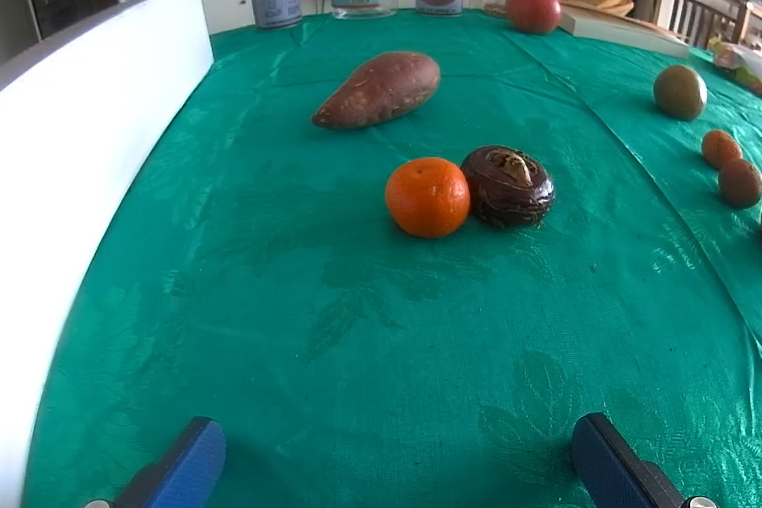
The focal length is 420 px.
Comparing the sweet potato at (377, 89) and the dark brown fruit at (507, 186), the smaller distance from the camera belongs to the dark brown fruit.
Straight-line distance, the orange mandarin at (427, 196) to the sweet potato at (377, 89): 10.0 centimeters.
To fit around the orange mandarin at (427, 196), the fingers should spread 3.2 centimeters.
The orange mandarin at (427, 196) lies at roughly 15.1 centimeters from the camera.
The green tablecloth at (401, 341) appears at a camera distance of 13.4 centimeters.
